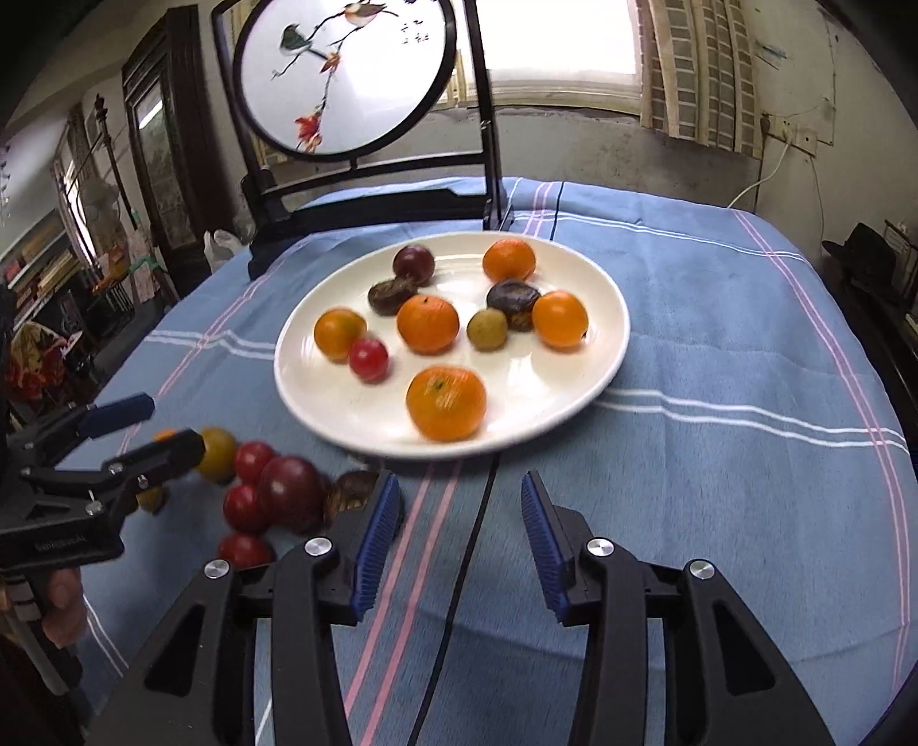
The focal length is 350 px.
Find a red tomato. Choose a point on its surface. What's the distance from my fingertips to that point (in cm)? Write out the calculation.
Where the fingertips would meet: pixel (463, 487), depth ≈ 12.9 cm
Red tomato: pixel (369, 359), depth ≈ 22.3 cm
Ahead = object depth − fingertip depth = 22.3 − 12.9 = 9.4 cm
Right of the fingertips ≈ -6.0 cm
Down from the fingertips ≈ -5.7 cm
Total distance = √(ahead² + right² + down²) = √(9.4² + (-6.0)² + (-5.7)²) = 12.5 cm
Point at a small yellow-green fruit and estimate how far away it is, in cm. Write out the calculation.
Position in the image: (486, 329)
Edge pixels: (483, 310), (491, 351)
Size in pixels = √((491 − 483)² + (351 − 310)²) = 42 px
Real size ≈ 2.9 cm
Depth = focal length × real size ÷ size in pixels = 350 × 2.9 ÷ 42 = 24.2 cm
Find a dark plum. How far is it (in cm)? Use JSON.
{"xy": [291, 492], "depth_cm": 15.6}
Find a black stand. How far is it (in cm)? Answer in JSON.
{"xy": [373, 210], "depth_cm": 39.9}
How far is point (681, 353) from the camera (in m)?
0.229
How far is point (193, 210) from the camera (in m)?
1.040
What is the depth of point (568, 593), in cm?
6.7
